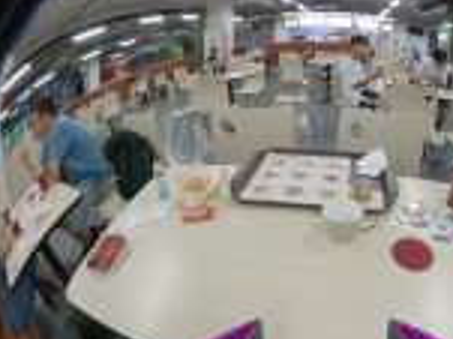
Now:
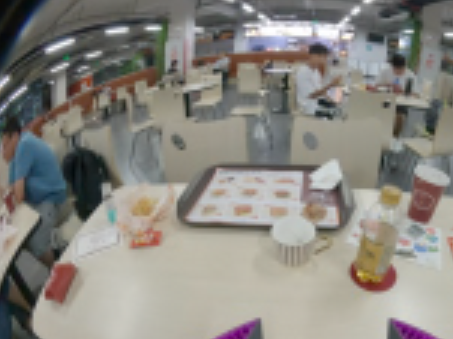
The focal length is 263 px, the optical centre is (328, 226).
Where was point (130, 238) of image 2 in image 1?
[182, 213]
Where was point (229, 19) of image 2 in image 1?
[268, 9]
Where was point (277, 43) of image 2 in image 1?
[318, 33]
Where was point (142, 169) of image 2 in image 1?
[184, 153]
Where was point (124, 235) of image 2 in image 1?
[175, 210]
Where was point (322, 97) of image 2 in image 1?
[365, 88]
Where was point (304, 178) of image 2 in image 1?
[351, 164]
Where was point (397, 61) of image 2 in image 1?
[439, 55]
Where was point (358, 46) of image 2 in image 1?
[399, 38]
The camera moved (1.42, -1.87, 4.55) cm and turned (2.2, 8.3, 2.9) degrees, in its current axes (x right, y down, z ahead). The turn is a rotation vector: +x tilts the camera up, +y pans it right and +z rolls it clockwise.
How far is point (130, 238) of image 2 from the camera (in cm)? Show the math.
In image 1: (182, 213)
Lens distortion: too large to triangulate
Estimated depth ≈ 47.0 cm
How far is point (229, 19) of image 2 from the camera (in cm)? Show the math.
In image 1: (268, 9)
Lens distortion: too large to triangulate
Estimated depth ≈ 527.0 cm
